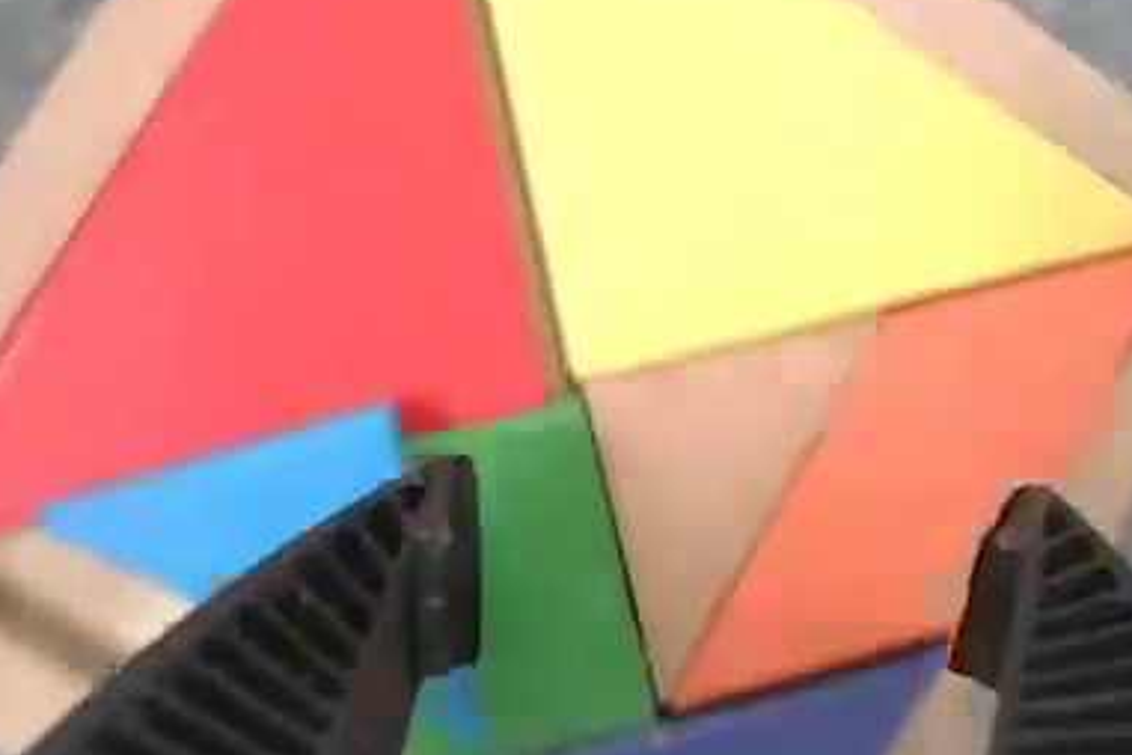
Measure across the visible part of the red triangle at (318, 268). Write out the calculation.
Actual span: about 4.9 cm
Edges: (132, 147), (530, 406)
Apparent span = sqrt((530 - 132)^2 + (406 - 147)^2) = 475 px
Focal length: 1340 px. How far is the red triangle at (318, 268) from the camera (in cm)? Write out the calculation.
Distance from the camera = focal length * actual span / apparent span = 1340 * 4.9 / 475 = 13.8 cm
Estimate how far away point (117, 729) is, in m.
0.089
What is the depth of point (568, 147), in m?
0.142
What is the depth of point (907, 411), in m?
0.146
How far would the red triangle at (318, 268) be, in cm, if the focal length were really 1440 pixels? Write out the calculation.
Distance from the camera = focal length * actual span / apparent span = 1440 * 4.9 / 475 = 14.9 cm
